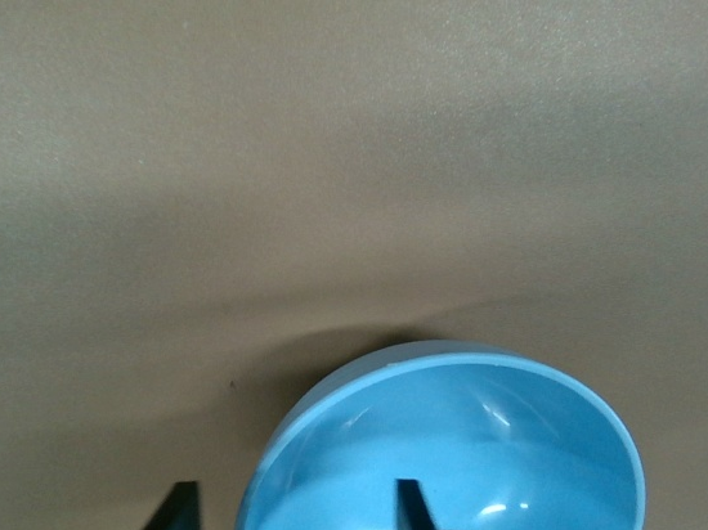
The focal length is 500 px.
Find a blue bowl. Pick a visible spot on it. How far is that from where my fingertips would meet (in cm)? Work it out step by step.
Where the fingertips would meet: at (298, 502), depth ≈ 16.4 cm
Blue bowl: at (524, 463), depth ≈ 19.6 cm
Ahead = object depth − fingertip depth = 19.6 − 16.4 = 3.2 cm
Right of the fingertips ≈ 8.7 cm
Down from the fingertips ≈ -0.3 cm
Total distance = √(ahead² + right² + down²) = √(3.2² + 8.7² + (-0.3)²) = 9.3 cm
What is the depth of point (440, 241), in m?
0.18
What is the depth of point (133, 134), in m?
0.16
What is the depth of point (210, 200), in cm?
17.2
